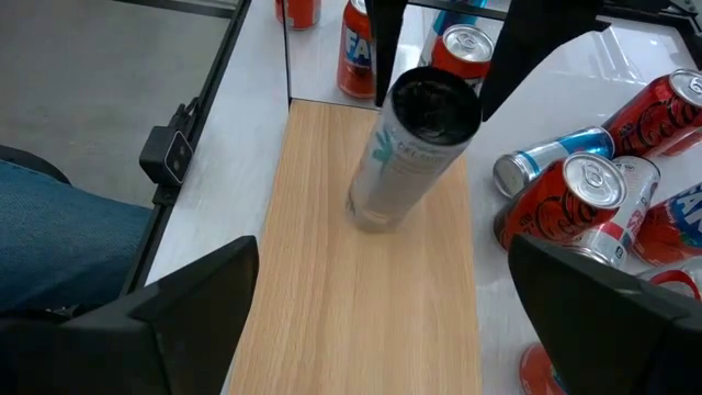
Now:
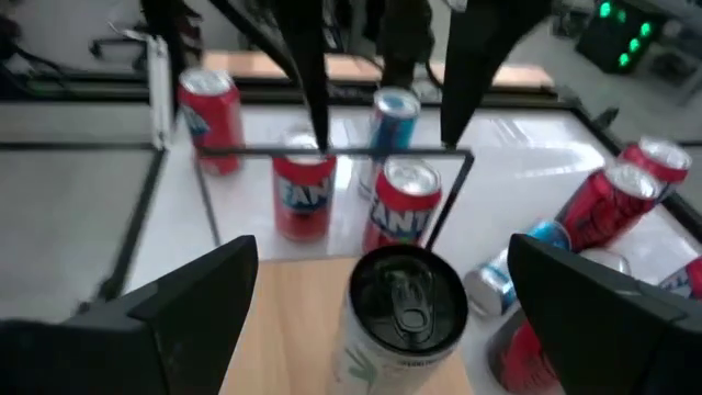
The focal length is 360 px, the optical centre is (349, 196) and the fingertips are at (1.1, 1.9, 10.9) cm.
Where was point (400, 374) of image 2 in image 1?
[408, 156]
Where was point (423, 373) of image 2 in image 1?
[431, 170]
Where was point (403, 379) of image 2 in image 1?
[412, 162]
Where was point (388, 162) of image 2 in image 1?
[448, 31]
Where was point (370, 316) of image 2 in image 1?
[402, 107]
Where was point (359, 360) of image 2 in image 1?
[383, 139]
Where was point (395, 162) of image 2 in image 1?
[454, 31]
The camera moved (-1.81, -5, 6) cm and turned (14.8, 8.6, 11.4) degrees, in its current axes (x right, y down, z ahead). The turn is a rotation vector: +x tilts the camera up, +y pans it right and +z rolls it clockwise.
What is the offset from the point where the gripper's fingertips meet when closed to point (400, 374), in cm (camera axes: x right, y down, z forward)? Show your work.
Same point in image 1: (408, 156)
Lens distortion: small
With the camera's turn undone = (408, 156) rotated by (-14.8, -8.6, -11.4) degrees = (354, 244)
Shift in y = 244 − 374 = -130 px
Pixels from centre = 244 − 196 = 48 px
Depth = (focal length × move down − pixels from centre × move ahead) ÷ shift = (360 × (-5) − 48 × 6) ÷ (-130) = (-1800 − 288) ÷ (-130) = -2088 ÷ (-130) = 16.1 cm
Right of the camera = (x − centre x) × depth ÷ focal length = (400 − 349) × 16.1 ÷ 360 = 2.3 cm
Down from the camera = (y − centre y) × depth ÷ focal length = (374 − 196) × 16.1 ÷ 360 = 8.0 cm
From the fingertips = (right, down, depth) − fingertips = (2.3, 8.0, 16.1) − (1.1, 1.9, 10.9) = (1.2, 6.1, 5.2) cm
Between the fingers? no
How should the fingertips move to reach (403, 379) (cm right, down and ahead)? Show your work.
Same point in image 1: (412, 162)
Lens distortion: small
With the camera's turn undone = (412, 162) rotated by (-14.8, -8.6, -11.4) degrees = (359, 249)
Shift in y = 249 − 379 = -130 px
Pixels from centre = 249 − 196 = 53 px
Depth = (focal length × move down − pixels from centre × move ahead) ÷ shift = (360 × (-5) − 53 × 6) ÷ (-130) = (-1800 − 318) ÷ (-130) = -2118 ÷ (-130) = 16.3 cm
Right of the camera = (x − centre x) × depth ÷ focal length = (403 − 349) × 16.3 ÷ 360 = 2.4 cm
Down from the camera = (y − centre y) × depth ÷ focal length = (379 − 196) × 16.3 ÷ 360 = 8.3 cm
From the fingertips = (right, down, depth) − fingertips = (2.4, 8.3, 16.3) − (1.1, 1.9, 10.9) = (1.3, 6.4, 5.4) cm
Between the fingers? no
